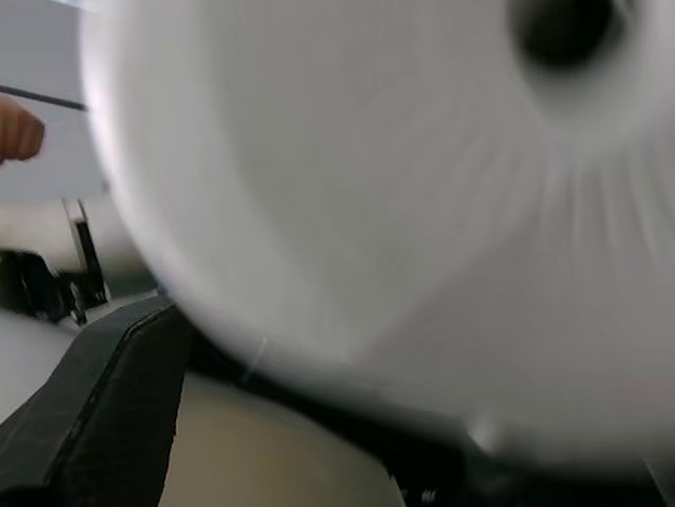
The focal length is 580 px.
Give the depth of the spot at pixel (x=28, y=233) relative to the camera. No need to be exact.
approx. 332 millimetres

depth of the spot at pixel (x=55, y=237)
No need to be exact.
approx. 328 millimetres

I'm wondering how far the spot at pixel (x=117, y=325) is from the spot at pixel (x=27, y=473). No need to be exact.
approx. 27 millimetres

distance from camera to the spot at pixel (x=102, y=264)? No need to be exact.
approx. 328 millimetres

Can you tell if the spot at pixel (x=39, y=218) is closer to the camera than the spot at pixel (x=27, y=473)? (Y/N)
N

Report the depth value at the spot at pixel (x=117, y=325). No need to be exact.
approx. 84 millimetres

I'm wondering how far the spot at pixel (x=55, y=237) is from the spot at pixel (x=39, y=218). No need to be exact.
approx. 19 millimetres

For this image, determine the depth of the spot at pixel (x=113, y=488). No need to be exact.
approx. 69 millimetres

